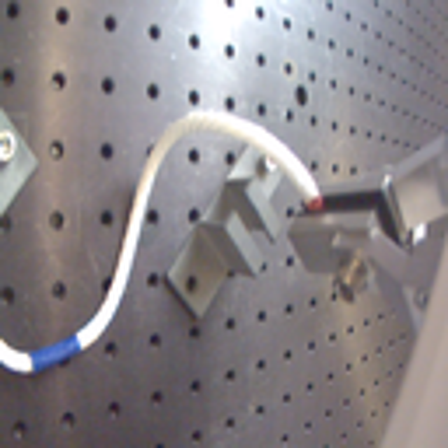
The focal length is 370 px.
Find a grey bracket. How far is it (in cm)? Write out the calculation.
Position in the image: (222, 246)
Opposite edges: (204, 220), (261, 255)
Apparent size = √((261 − 204)² + (255 − 220)²) = 67 px
Actual size ≈ 3.2 cm
Depth = focal length × actual size ÷ apparent size = 370 × 3.2 ÷ 67 = 17.7 cm
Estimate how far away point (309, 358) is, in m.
0.259
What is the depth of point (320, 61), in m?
0.255
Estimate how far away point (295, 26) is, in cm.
24.0
